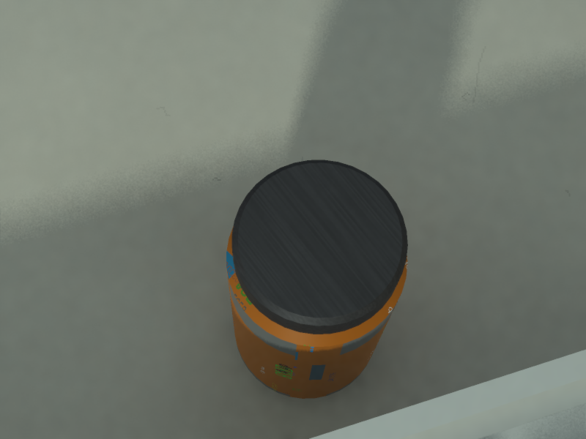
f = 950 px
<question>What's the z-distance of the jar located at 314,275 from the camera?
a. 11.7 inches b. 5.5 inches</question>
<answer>a</answer>
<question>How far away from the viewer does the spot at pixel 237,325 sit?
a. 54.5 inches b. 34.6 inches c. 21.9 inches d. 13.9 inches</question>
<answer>d</answer>
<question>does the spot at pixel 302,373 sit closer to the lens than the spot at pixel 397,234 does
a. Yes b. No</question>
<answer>b</answer>
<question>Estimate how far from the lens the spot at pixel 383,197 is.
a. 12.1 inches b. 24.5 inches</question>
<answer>a</answer>
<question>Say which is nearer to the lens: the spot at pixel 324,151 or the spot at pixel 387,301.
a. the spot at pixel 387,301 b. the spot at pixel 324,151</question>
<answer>a</answer>
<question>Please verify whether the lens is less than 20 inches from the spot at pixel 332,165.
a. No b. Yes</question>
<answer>b</answer>
